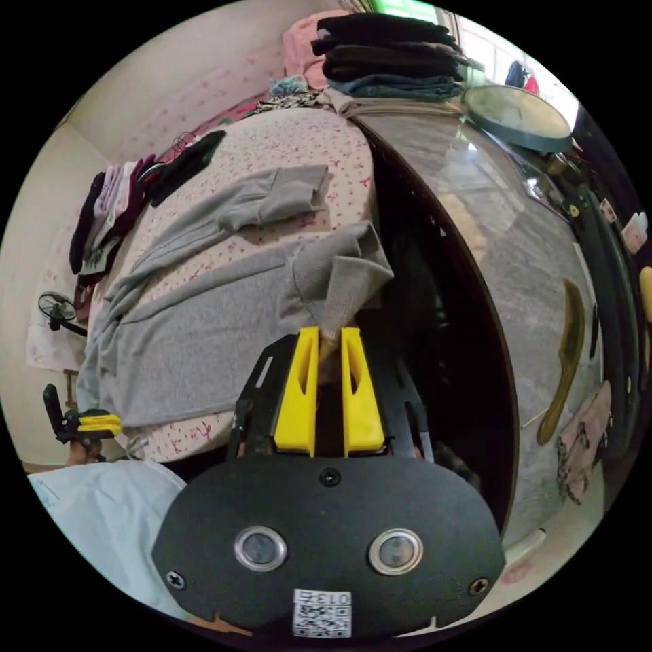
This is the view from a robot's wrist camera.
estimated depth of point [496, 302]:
16 centimetres
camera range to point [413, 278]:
65 centimetres
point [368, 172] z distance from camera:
26 centimetres
